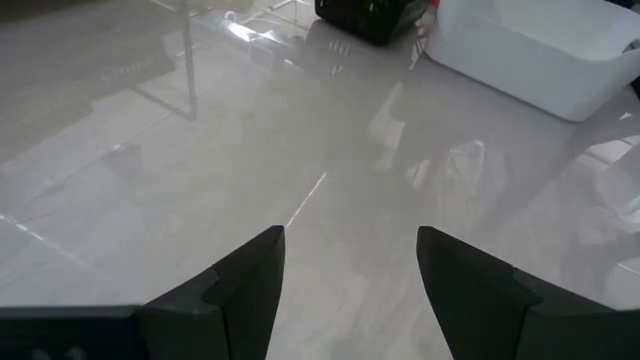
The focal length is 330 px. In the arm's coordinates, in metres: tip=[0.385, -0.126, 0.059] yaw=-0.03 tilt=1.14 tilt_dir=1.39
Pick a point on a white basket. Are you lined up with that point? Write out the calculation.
White basket: pixel (541, 48)
Going straight down, the gripper lands at: (310, 303)
Offset right in the image ≈ 0.186 m
Offset up in the image ≈ 0.224 m
Image right, in the arm's axes = (cos(yaw), sin(yaw)) = (cos(-0.03), sin(-0.03)) = (1.000, -0.030)
Image up, in the arm's axes = (-sin(yaw), cos(yaw)) = (0.030, 1.000)
Move = offset right · image right + offset up · image up = 0.186 · (1.000, -0.030) + 0.224 · (0.030, 1.000) = (0.193, 0.218) m
Target = tip + move = (0.385, -0.126) + (0.193, 0.218) = (0.578, 0.092) m
Length of the move = √(0.193² + 0.218²) = 0.291 m
Lined up (within 0.02 m)? 0.291 ≥ 0.02, so no
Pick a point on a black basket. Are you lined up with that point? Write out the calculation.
Black basket: pixel (376, 19)
Going straight down, the gripper lands at: (310, 303)
Offset right in the image ≈ 0.049 m
Offset up in the image ≈ 0.280 m
Image right, in the arm's axes = (cos(yaw), sin(yaw)) = (cos(-0.03), sin(-0.03)) = (1.000, -0.030)
Image up, in the arm's axes = (-sin(yaw), cos(yaw)) = (0.030, 1.000)
Move = offset right · image right + offset up · image up = 0.049 · (1.000, -0.030) + 0.280 · (0.030, 1.000) = (0.057, 0.279) m
Target = tip + move = (0.385, -0.126) + (0.057, 0.279) = (0.442, 0.153) m
Length of the move = √(0.057² + 0.279²) = 0.285 m
Lined up (within 0.02 m)? 0.285 ≥ 0.02, so no
